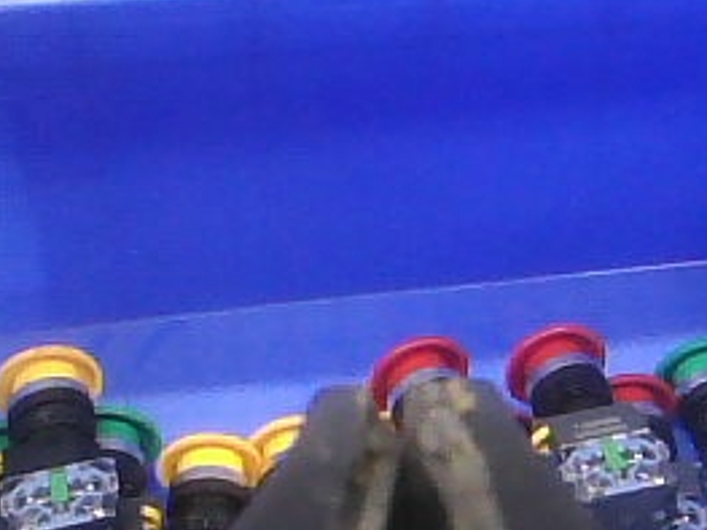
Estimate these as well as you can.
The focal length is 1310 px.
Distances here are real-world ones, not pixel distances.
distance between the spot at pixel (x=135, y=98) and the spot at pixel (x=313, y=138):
71 millimetres
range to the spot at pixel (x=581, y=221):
564 millimetres
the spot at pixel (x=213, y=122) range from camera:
510 millimetres
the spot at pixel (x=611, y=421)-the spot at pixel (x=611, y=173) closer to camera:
the spot at pixel (x=611, y=421)
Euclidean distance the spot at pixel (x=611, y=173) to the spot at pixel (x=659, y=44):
63 millimetres
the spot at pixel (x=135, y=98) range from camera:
500 millimetres
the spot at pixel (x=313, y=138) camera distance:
521 millimetres
